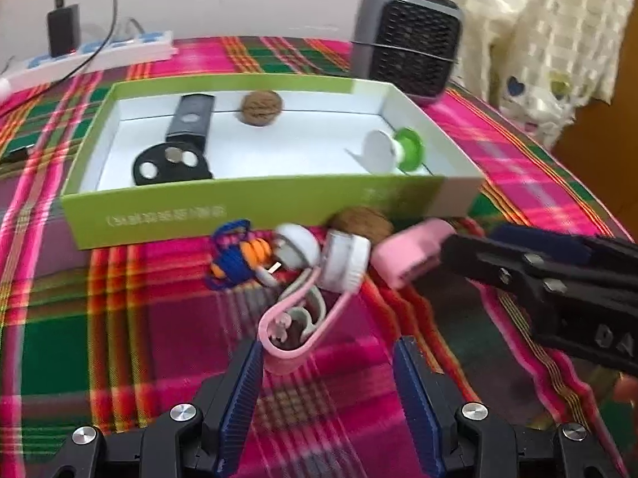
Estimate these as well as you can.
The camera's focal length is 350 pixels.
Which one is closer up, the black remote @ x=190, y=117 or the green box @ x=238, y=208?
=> The green box.
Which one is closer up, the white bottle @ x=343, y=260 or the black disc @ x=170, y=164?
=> The white bottle.
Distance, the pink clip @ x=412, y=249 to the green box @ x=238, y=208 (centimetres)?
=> 9 cm.
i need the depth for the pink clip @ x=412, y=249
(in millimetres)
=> 161 mm.
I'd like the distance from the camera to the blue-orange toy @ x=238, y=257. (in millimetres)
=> 142 mm.
